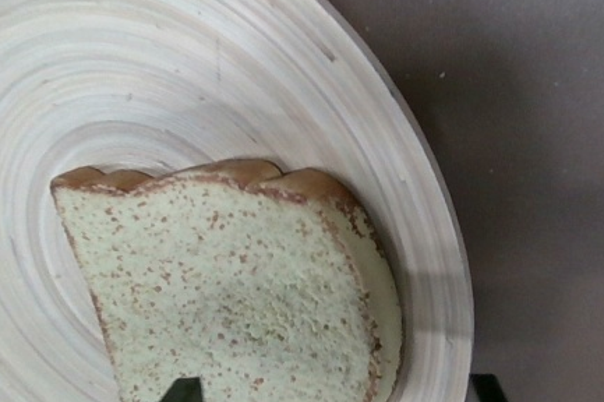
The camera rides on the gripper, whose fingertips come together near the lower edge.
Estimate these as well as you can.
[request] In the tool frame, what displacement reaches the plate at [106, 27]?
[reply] Left by 0.086 metres / up by 0.117 metres / forward by 0.047 metres.
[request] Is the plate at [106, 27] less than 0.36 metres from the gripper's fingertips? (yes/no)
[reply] Yes.
